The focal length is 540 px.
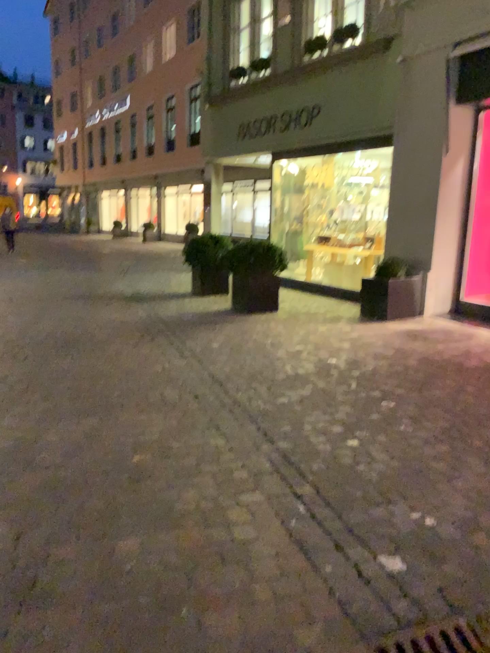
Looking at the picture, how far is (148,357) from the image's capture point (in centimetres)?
489

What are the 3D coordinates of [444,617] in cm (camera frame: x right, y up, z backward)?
(66, -99, -179)

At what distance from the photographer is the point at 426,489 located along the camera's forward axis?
2.59 meters

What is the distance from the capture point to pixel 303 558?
207 centimetres

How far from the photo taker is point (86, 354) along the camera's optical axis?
4.89 metres

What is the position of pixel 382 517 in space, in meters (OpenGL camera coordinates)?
(0.61, -0.87, -2.36)

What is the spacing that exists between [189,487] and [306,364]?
2384mm

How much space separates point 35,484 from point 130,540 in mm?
662

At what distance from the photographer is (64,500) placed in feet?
7.81

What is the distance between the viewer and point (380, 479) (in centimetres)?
269

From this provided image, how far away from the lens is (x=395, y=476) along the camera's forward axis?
272 cm

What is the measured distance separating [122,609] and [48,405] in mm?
2072

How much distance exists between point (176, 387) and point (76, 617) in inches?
95.3

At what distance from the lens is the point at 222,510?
2391mm

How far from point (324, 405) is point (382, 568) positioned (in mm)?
1769

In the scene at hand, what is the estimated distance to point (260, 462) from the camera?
2.89 m

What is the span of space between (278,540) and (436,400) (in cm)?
209

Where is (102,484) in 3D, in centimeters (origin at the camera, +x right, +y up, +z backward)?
(-67, -78, -254)
